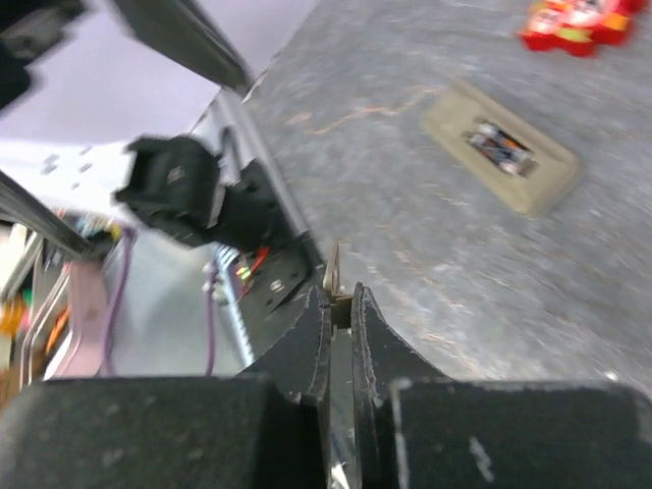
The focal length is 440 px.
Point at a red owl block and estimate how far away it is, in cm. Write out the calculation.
Location: (571, 24)
Edge pixels: (524, 28), (632, 28)
Size in pixels = 632 − 524 = 108 px
Physical size ≈ 6.8 cm
Distance = focal length × physical size / size in pixels = 440 × 6.8 / 108 = 27.7 cm
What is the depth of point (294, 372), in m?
0.078
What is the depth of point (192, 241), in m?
0.410
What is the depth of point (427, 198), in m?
0.355
